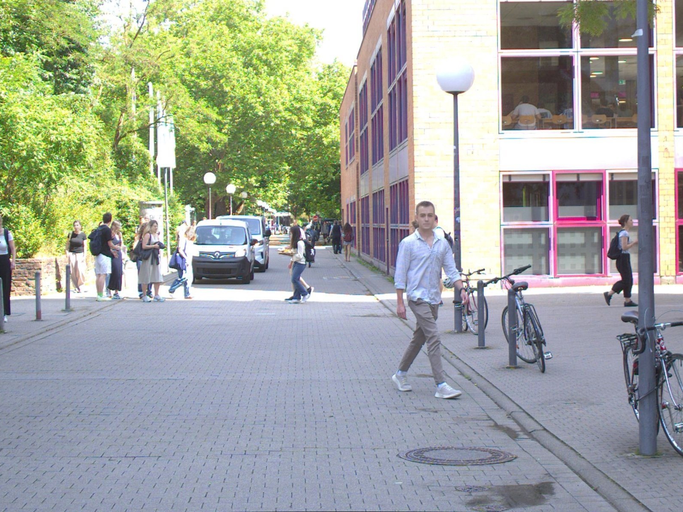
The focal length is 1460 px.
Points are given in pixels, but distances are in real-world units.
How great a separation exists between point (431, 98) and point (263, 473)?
83.6 ft

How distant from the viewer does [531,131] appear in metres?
35.9

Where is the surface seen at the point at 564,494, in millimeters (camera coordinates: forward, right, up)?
(8782, 1340, -1420)

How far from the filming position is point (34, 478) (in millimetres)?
9144

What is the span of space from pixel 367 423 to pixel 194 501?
3.66m

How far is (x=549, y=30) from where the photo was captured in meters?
43.7

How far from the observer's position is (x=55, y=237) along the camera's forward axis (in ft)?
108

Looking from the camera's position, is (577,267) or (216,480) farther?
(577,267)

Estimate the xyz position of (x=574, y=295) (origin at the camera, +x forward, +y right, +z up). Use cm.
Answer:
(3217, 512, -86)

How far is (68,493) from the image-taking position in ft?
28.2

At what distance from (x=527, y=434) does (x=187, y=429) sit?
8.76ft

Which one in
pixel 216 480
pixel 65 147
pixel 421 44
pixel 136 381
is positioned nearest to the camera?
pixel 216 480

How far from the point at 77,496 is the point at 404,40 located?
3638 cm

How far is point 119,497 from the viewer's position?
8527 mm

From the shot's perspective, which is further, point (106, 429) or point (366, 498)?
point (106, 429)

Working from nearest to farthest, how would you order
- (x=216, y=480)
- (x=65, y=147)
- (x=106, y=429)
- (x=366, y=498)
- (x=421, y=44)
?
1. (x=366, y=498)
2. (x=216, y=480)
3. (x=106, y=429)
4. (x=65, y=147)
5. (x=421, y=44)

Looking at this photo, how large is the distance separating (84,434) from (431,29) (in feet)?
79.5

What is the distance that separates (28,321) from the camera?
81.4 feet

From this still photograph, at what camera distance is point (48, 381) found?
15268 millimetres

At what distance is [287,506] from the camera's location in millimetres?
8264

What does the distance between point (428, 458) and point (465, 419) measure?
7.73ft

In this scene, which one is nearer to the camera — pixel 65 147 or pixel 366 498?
pixel 366 498

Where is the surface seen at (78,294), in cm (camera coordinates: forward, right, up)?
(3370, -606, -87)
